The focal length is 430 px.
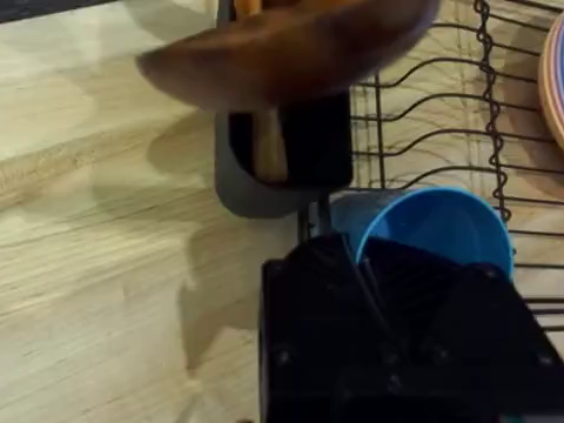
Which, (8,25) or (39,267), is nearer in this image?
(39,267)

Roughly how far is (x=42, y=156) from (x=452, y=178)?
31.4 centimetres

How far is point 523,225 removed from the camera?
1.273 ft

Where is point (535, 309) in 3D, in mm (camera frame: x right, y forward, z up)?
(212, 375, -83)

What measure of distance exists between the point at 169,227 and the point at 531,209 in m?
0.316

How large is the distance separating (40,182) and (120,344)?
11.3 cm

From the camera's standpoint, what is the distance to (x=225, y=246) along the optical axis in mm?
293

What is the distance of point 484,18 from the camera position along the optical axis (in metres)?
0.402

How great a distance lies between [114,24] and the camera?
296 millimetres

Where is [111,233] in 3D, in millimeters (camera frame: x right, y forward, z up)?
(-110, 268, -14)

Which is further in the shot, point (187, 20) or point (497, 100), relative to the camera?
point (497, 100)

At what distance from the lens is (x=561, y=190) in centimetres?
41.1

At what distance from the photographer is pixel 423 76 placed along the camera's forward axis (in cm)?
37.9

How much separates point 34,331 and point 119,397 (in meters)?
0.064

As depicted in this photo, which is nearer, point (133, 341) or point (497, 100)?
point (133, 341)

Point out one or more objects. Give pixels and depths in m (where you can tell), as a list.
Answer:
- cup (431, 229): 0.235 m
- dark utensil holder (284, 154)
- wooden spoon (290, 53): 0.064 m

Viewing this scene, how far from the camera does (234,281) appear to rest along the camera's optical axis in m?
0.290

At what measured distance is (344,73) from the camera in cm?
7.0
